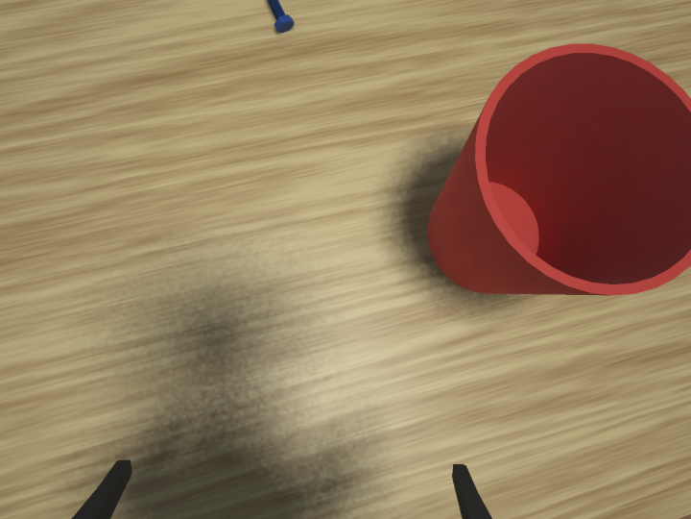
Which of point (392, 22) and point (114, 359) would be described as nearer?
point (114, 359)

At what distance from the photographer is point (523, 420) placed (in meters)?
0.235

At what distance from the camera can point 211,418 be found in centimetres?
22.0

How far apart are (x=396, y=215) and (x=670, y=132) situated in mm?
108

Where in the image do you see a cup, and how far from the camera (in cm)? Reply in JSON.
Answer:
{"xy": [571, 180], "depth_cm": 22.0}

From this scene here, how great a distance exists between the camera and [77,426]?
213mm

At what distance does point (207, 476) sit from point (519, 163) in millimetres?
178

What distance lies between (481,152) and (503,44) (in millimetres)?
139

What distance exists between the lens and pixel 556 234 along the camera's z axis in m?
0.234

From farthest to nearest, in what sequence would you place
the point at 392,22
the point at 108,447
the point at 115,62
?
the point at 392,22, the point at 115,62, the point at 108,447

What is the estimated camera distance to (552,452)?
23.4cm

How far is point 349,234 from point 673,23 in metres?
0.202

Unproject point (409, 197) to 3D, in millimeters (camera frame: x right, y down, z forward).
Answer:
(28, -28, 247)

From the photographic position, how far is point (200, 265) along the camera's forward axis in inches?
9.05

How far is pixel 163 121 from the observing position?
239 mm

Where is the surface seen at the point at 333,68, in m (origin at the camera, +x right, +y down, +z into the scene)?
(-0.005, -0.087, 0.253)

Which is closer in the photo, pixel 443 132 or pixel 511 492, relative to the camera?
pixel 511 492

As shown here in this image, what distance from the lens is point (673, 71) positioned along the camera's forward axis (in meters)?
0.276
